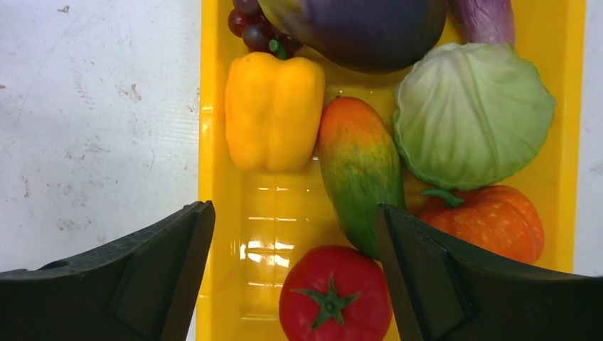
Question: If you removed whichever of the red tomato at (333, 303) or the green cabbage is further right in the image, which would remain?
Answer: the red tomato

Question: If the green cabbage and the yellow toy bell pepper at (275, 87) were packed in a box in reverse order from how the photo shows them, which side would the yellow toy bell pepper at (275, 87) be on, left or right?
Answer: right

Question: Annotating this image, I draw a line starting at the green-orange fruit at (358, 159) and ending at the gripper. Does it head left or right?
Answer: left

